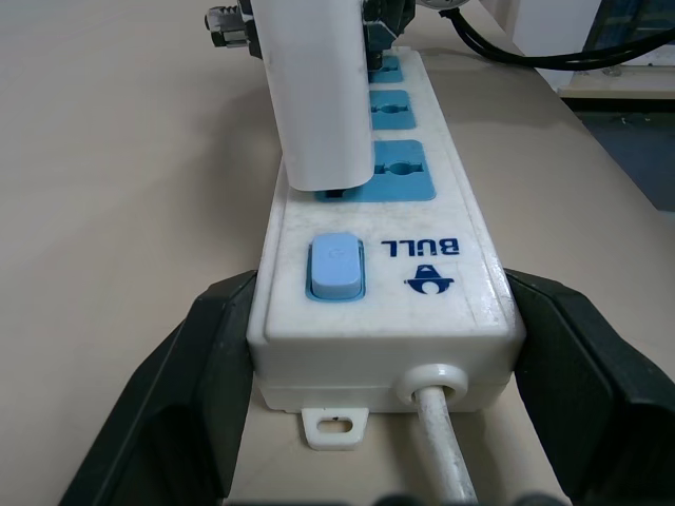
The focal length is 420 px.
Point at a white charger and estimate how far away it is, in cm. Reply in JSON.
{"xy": [316, 94], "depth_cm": 9.0}
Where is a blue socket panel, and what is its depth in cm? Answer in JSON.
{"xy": [401, 170], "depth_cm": 12.6}
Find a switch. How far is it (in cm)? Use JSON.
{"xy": [335, 265], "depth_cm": 9.0}
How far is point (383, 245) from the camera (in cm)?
10.0
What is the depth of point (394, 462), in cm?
9.7
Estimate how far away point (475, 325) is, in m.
0.08
